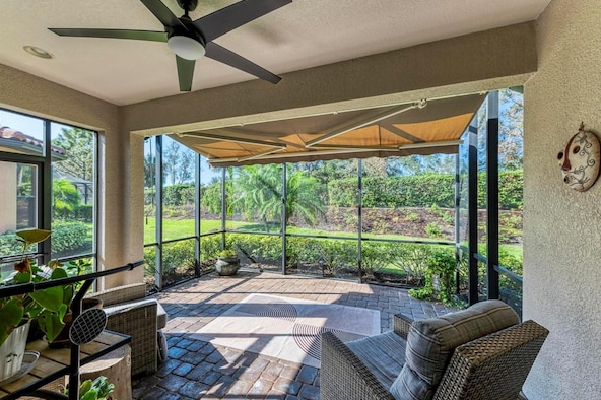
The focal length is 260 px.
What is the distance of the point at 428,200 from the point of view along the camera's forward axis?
5447 mm

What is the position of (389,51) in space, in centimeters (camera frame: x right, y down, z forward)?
(79, -134, 233)

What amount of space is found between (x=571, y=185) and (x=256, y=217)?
19.6 ft

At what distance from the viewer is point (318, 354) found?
289cm

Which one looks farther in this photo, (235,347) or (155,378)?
(235,347)

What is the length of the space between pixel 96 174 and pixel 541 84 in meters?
4.86

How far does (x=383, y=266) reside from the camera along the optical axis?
5666 millimetres

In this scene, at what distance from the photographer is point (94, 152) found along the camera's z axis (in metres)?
3.50

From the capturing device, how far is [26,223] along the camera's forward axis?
112 inches

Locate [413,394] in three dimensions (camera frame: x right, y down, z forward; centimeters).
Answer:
(56, 96, 129)

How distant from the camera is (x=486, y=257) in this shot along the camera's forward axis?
11.2 feet

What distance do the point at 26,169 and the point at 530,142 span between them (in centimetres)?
497

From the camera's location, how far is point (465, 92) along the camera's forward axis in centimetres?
233

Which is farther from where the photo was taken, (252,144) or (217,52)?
(252,144)

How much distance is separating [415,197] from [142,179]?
5.11 metres

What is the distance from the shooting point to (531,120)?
2052 millimetres

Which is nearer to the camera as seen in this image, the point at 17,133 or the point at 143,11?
the point at 143,11

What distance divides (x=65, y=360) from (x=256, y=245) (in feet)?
19.2

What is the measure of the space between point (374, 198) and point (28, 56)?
18.4 feet

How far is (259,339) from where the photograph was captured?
10.4ft

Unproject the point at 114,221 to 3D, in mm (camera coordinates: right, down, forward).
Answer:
(-2594, 303, 3553)

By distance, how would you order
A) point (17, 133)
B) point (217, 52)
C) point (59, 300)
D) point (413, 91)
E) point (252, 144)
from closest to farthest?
1. point (59, 300)
2. point (217, 52)
3. point (413, 91)
4. point (17, 133)
5. point (252, 144)

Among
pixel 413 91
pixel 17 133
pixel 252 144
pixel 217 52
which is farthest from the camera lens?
pixel 252 144
